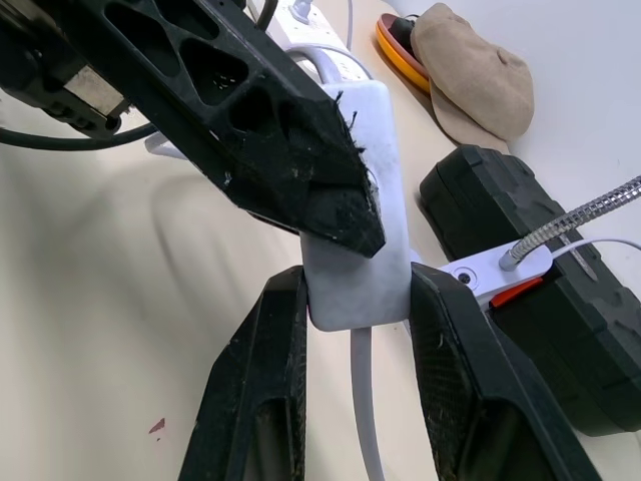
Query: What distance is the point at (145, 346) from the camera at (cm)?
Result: In this image, the depth of the point at (145, 346) is roughly 16.5 centimetres.
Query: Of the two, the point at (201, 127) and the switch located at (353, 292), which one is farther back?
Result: Comparing how far the point at (201, 127) and the switch located at (353, 292) are from the camera, the farther is the switch located at (353, 292).
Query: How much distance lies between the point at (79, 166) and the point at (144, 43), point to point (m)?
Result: Measured in 3D, the distance from the point at (79, 166) to the point at (144, 43) is 0.158 metres.
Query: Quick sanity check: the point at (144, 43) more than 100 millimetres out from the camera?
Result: Nope
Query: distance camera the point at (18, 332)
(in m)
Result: The point at (18, 332) sits 0.145 metres from the camera.
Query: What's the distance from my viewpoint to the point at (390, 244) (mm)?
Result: In camera coordinates, the point at (390, 244) has a depth of 86 millimetres.
